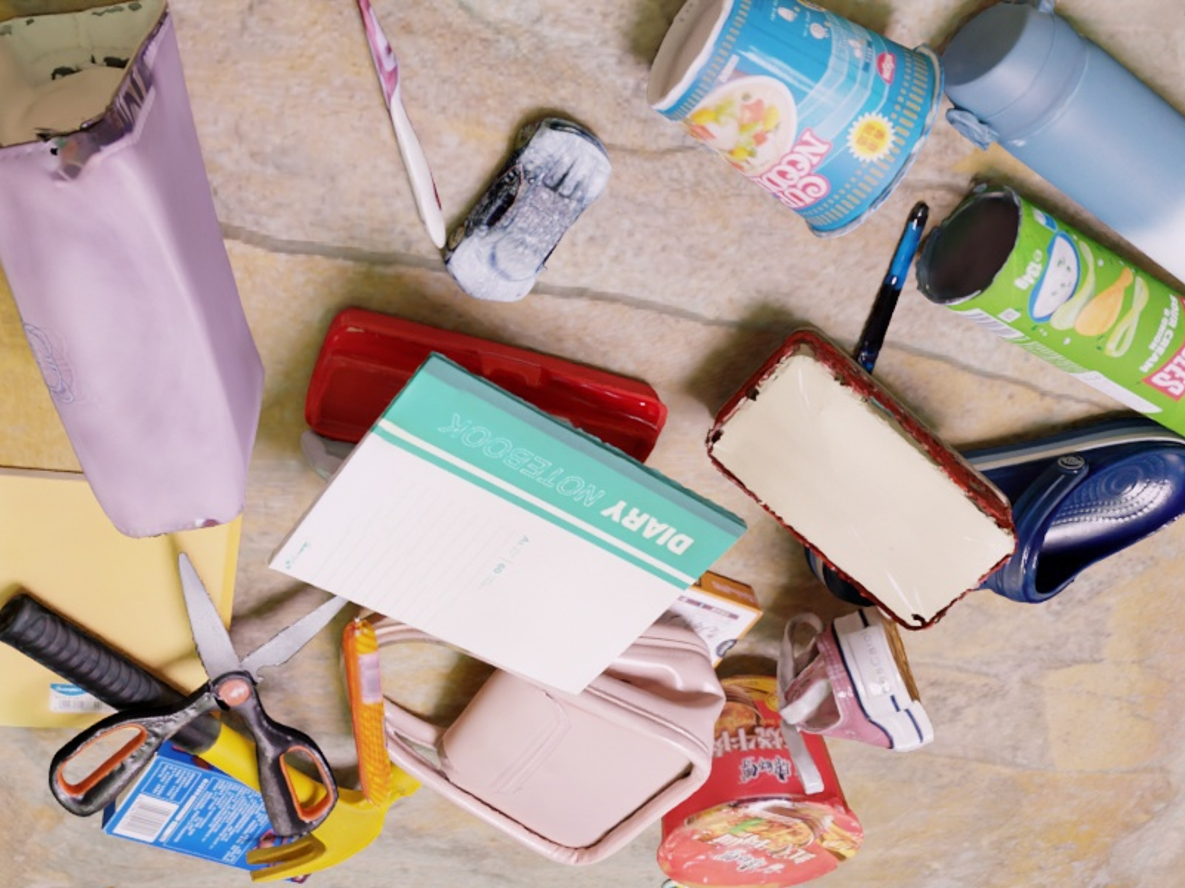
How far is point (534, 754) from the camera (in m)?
0.832
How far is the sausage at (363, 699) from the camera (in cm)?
85.4
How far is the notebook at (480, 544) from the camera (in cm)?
71.2
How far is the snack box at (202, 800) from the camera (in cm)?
95.1
